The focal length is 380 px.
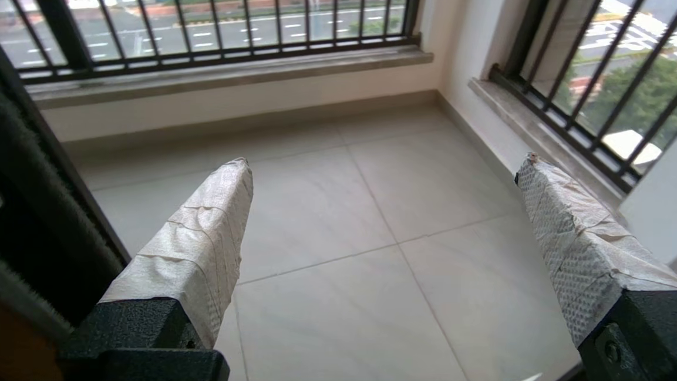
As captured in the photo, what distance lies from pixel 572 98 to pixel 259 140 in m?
1.297

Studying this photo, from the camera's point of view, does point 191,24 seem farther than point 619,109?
Yes

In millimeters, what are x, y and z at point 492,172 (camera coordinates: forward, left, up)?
(1690, -691, 77)

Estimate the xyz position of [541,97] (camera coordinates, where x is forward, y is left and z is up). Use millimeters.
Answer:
(1527, -829, 379)

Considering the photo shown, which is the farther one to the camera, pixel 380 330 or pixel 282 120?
pixel 282 120

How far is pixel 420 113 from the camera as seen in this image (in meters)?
1.976

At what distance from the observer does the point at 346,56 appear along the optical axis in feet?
5.799

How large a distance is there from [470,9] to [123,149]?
64.11 inches

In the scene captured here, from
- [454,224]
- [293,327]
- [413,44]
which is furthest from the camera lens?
[413,44]

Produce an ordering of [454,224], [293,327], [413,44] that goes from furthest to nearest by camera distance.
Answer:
[413,44] → [454,224] → [293,327]

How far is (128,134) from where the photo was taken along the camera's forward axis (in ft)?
5.361

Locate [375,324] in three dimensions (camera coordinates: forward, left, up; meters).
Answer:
(1.184, -0.115, -0.422)

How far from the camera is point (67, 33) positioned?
1410mm

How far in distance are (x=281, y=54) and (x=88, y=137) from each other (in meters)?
0.868

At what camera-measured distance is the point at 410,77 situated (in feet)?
6.273

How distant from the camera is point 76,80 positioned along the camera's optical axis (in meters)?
1.489

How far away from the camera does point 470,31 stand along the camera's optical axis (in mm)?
1687

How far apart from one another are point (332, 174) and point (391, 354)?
776mm

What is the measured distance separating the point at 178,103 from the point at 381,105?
37.66 inches

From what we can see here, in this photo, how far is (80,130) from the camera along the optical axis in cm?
155.1

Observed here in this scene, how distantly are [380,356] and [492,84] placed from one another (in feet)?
4.024

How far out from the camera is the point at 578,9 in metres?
1.325
